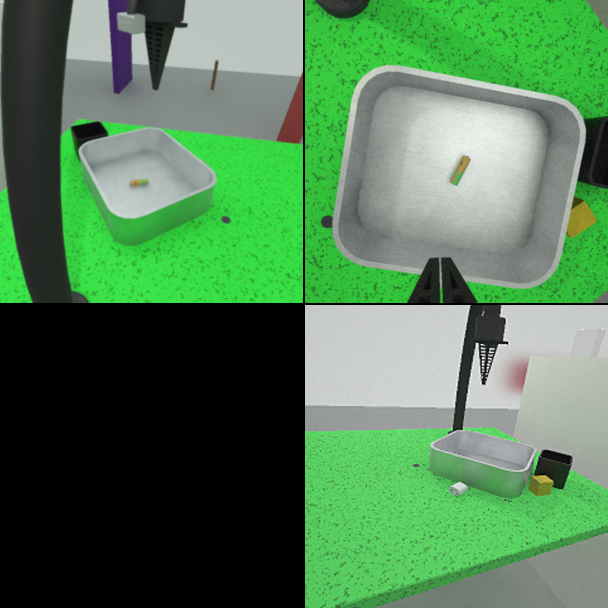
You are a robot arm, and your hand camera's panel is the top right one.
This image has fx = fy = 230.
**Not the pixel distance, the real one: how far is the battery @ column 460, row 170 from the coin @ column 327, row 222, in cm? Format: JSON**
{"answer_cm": 23.6}

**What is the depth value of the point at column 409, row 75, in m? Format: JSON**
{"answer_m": 0.291}

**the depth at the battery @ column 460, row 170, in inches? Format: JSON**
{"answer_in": 14.4}

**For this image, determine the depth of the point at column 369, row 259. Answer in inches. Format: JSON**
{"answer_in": 11.6}

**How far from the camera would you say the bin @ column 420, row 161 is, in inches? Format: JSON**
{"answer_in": 14.7}

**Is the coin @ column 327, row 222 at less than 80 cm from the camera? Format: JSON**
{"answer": true}

